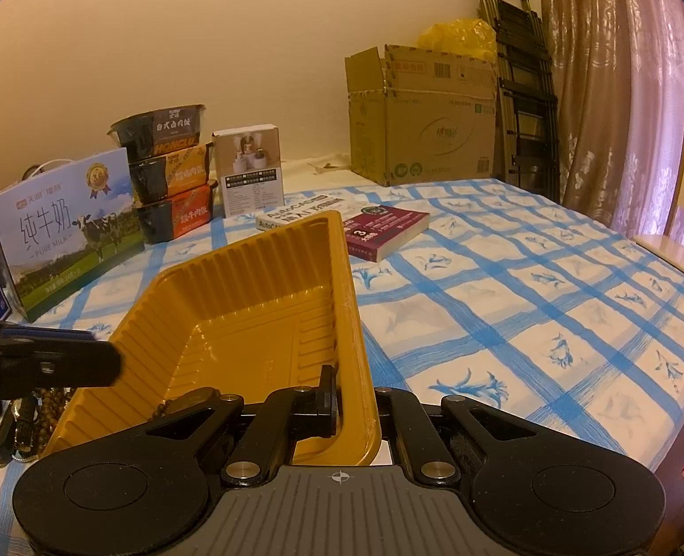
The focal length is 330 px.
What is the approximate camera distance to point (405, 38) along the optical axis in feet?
3.690

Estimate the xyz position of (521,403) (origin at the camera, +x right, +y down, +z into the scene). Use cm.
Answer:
(14.1, 9.7, 22.1)

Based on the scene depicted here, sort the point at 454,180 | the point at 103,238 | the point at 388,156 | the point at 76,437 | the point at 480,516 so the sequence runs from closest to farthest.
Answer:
1. the point at 480,516
2. the point at 76,437
3. the point at 103,238
4. the point at 388,156
5. the point at 454,180

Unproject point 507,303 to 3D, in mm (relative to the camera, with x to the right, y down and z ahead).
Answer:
(190, 27, 349)

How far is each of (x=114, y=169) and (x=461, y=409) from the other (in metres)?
0.594

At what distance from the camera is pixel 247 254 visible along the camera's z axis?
289 millimetres

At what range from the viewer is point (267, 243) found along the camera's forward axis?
0.939ft

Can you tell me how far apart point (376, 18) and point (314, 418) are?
1.485m

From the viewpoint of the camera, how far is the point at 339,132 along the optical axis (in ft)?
4.056

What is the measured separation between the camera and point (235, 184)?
0.635 m

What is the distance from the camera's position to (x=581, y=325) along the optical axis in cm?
30.3

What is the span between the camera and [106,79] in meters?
0.814

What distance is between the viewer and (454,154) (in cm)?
88.1

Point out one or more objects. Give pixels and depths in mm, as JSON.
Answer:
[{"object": "blue-checked table", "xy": [496, 307], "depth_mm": 343}, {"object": "yellow tray", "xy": [233, 290], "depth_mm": 300}]

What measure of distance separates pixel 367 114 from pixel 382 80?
0.464 ft

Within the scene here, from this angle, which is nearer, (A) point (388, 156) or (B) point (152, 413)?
(B) point (152, 413)

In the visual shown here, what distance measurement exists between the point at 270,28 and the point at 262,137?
744 millimetres

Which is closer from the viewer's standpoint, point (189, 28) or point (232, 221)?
point (232, 221)
